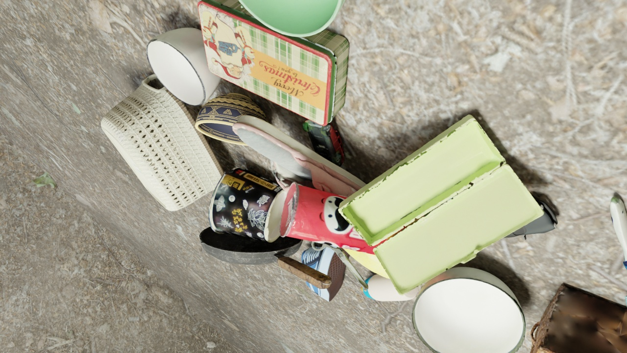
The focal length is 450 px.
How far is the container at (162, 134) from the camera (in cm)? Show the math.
Edges: (129, 94), (204, 195)
Real span ≈ 24.1 cm
Span in the image = √((204 - 129)² + (195 - 94)²) = 126 px
Distance from the camera = focal length · real span / span in the image = 450 · 24.1 / 126 = 86.1 cm
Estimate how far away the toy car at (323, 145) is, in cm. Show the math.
Edges: (304, 121), (341, 165)
Real span ≈ 8.1 cm
Span in the image = √((341 - 304)² + (165 - 121)²) = 57 px
Distance from the camera = focal length · real span / span in the image = 450 · 8.1 / 57 = 63.9 cm
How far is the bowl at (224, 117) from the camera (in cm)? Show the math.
Edges: (201, 109), (246, 145)
Real span ≈ 9.0 cm
Span in the image = √((246 - 201)² + (145 - 109)²) = 58 px
Distance from the camera = focal length · real span / span in the image = 450 · 9.0 / 58 = 69.8 cm
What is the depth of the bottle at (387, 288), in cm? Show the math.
Edges: (365, 281), (416, 296)
Real span ≈ 9.8 cm
Span in the image = √((416 - 365)² + (296 - 281)²) = 53 px
Distance from the camera = focal length · real span / span in the image = 450 · 9.8 / 53 = 83.2 cm
